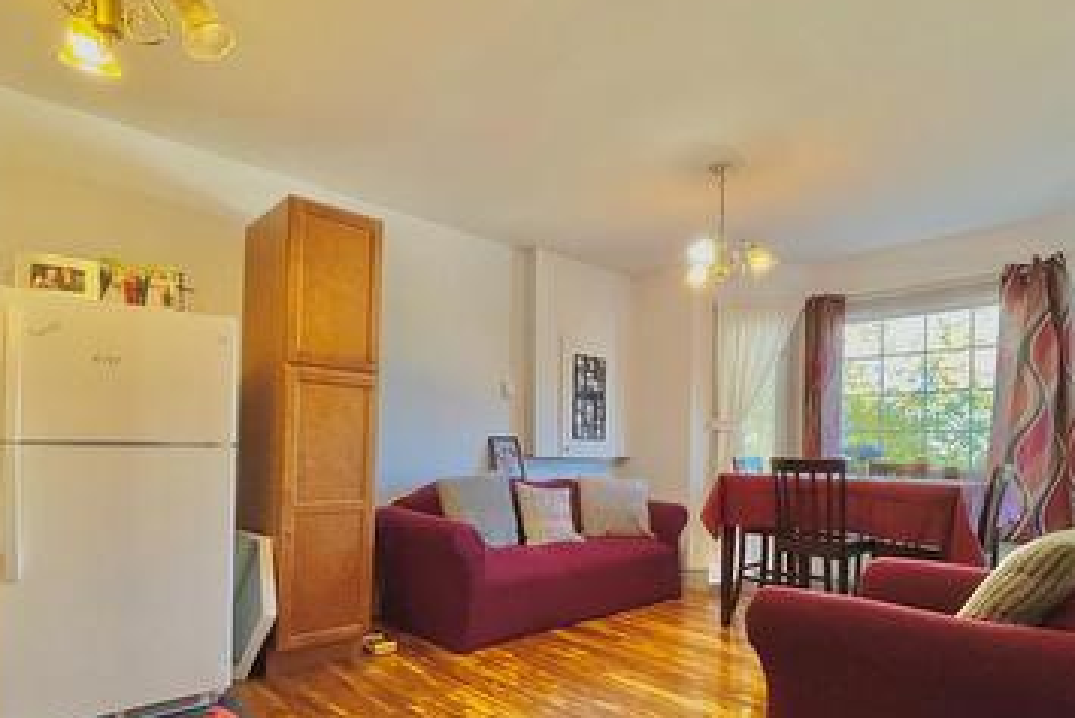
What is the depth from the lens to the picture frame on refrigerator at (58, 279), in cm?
227.7
